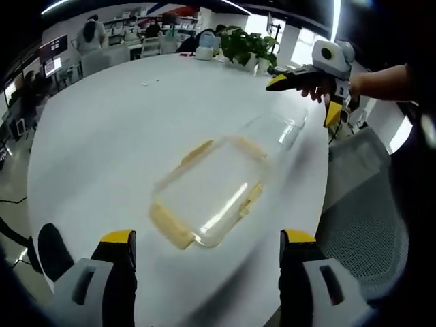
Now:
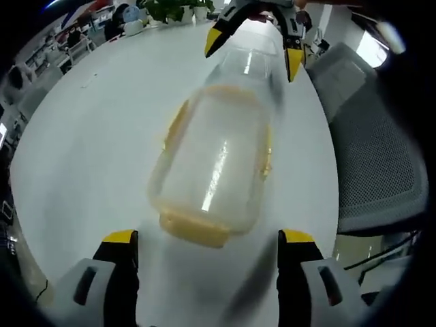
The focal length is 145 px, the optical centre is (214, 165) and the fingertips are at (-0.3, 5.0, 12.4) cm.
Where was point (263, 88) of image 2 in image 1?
[278, 156]
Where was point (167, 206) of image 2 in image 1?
[160, 202]
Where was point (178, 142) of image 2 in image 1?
[190, 166]
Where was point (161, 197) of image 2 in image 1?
[159, 195]
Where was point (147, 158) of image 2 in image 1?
[164, 165]
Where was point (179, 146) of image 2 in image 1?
[189, 170]
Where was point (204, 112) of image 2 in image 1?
[219, 154]
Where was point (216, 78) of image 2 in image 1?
[245, 131]
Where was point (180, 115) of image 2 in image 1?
[202, 147]
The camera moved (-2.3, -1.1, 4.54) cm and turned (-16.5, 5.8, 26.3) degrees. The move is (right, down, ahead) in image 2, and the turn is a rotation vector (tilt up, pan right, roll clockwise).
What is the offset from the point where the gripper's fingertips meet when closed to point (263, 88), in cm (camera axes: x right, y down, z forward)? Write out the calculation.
Same point in image 1: (278, 156)
Lens distortion: too large to triangulate
Depth ≈ 21.1 cm
Right of the camera ≈ 8.2 cm
Down from the camera ≈ -13.0 cm
From the fingertips = (right, down, depth) - fingertips = (8.2, -13.0, 21.1) - (-0.3, 5.0, 12.4) = (8.5, -18.0, 8.7) cm
Between the fingers? no
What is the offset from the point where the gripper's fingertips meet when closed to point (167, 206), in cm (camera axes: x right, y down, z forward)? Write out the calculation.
Same point in image 1: (160, 202)
Lens distortion: too large to triangulate
Depth ≈ 13.1 cm
Right of the camera ≈ -4.6 cm
Down from the camera ≈ 4.0 cm
From the fingertips = (right, down, depth) - fingertips = (-4.6, 4.0, 13.1) - (-0.3, 5.0, 12.4) = (-4.3, -1.0, 0.7) cm
Between the fingers? maybe
